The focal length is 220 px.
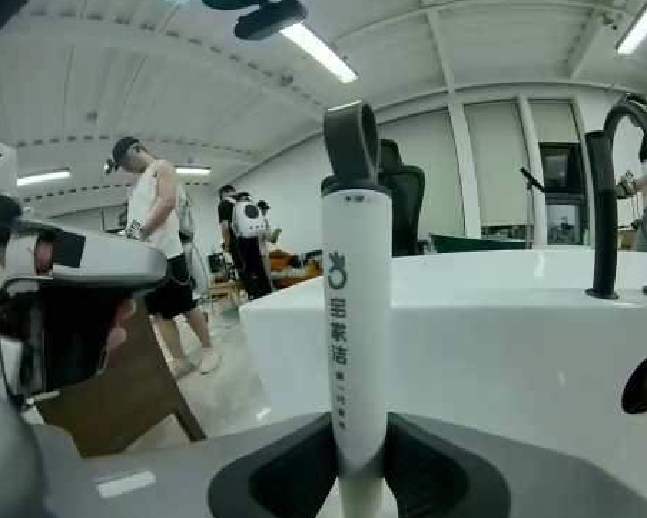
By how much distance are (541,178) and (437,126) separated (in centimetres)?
159.0

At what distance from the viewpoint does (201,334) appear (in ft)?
4.965

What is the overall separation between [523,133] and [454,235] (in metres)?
1.752

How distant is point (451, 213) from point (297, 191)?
2.746 m

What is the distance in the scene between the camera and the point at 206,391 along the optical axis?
105.8cm

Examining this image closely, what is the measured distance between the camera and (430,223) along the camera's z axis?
9.562 feet

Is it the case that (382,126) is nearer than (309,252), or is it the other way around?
(382,126)

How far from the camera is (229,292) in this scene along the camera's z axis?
2.731 metres

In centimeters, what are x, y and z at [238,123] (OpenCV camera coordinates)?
(-134.9, -210.9, 318.0)

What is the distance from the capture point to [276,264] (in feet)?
13.196

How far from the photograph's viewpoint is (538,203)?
77.41 inches

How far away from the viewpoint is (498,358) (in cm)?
16.4

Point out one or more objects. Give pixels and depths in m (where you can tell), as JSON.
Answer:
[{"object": "black faucet", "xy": [603, 226]}, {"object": "white bathtub", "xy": [533, 332], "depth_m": 0.142}]

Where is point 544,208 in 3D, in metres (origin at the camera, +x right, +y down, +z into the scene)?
(2.729, -0.811, 1.922)

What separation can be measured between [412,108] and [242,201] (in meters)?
2.691

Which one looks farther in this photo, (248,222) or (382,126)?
(382,126)

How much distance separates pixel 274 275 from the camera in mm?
3894
